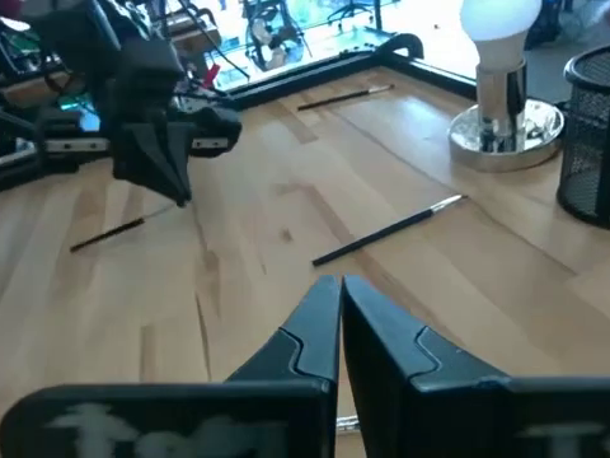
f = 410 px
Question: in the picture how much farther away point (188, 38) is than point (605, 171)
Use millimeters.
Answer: 1245

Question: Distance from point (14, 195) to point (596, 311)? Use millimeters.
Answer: 683

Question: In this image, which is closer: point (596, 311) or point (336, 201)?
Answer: point (596, 311)

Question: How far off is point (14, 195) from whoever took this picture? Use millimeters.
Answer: 583

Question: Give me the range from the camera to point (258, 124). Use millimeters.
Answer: 592

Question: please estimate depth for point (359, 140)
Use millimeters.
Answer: 471

